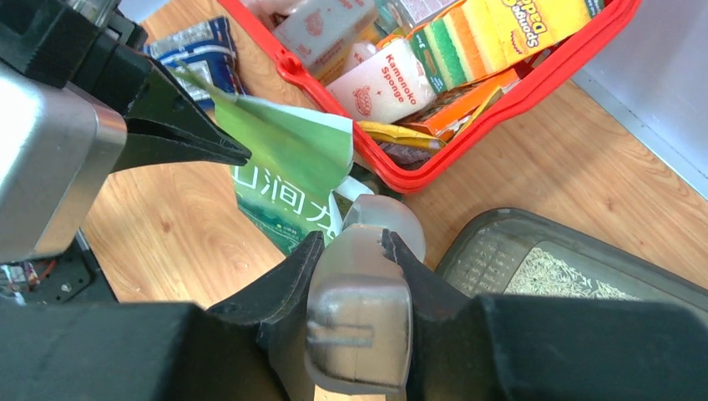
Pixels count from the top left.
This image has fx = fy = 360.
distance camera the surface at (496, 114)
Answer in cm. 25.4 cm
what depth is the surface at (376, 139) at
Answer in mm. 367 mm
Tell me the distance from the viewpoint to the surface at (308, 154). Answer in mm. 266 mm
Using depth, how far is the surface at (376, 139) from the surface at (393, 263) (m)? 0.274 m
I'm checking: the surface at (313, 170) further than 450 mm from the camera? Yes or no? no
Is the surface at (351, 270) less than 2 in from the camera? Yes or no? no
